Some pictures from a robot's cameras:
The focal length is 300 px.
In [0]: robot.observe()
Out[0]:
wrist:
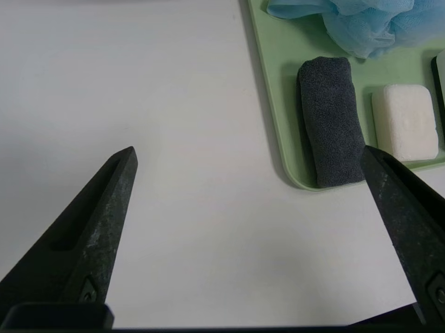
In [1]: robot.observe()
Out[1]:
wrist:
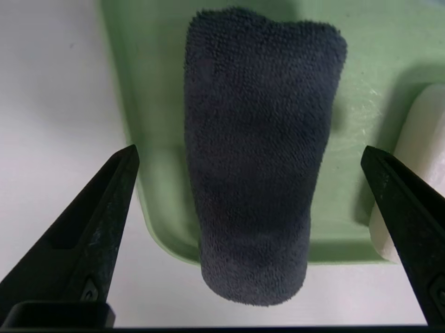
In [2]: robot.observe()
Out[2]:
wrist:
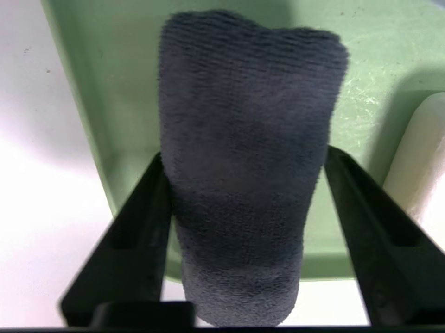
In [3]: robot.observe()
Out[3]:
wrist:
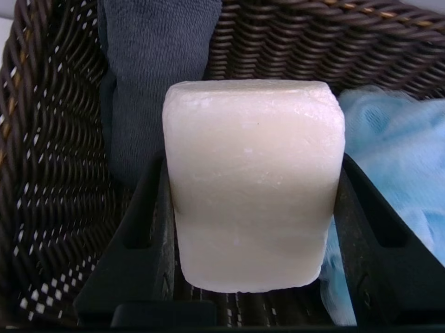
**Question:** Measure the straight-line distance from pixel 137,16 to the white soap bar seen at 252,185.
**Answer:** 10.1 cm

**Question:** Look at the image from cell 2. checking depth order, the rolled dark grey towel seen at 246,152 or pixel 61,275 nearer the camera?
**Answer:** the rolled dark grey towel seen at 246,152

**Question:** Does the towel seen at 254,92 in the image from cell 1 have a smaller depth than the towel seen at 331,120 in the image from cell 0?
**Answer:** yes

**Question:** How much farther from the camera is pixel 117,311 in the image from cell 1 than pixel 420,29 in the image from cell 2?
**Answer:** 11.4 cm

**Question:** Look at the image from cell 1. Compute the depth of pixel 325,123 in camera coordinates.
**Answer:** 9.9 cm

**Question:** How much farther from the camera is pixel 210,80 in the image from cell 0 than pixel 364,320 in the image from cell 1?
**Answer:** 9.0 cm

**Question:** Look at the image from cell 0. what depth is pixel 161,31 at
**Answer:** 30.1 cm

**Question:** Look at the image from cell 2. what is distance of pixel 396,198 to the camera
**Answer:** 12.5 cm

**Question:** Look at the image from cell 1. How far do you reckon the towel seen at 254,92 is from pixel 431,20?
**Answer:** 8.4 cm

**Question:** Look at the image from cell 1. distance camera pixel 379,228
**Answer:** 15.0 cm

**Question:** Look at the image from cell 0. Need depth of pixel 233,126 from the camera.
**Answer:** 30.6 cm

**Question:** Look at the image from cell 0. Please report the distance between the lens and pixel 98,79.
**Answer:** 28.3 cm

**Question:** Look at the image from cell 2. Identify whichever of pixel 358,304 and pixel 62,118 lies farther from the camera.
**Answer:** pixel 358,304

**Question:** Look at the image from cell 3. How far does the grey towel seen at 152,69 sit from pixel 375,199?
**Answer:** 11.7 cm

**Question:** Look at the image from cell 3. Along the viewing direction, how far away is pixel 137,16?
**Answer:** 14.0 cm

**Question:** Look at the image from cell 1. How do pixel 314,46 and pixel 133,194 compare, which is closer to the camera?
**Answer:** pixel 314,46

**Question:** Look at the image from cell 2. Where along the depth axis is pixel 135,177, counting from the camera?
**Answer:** 13.6 cm

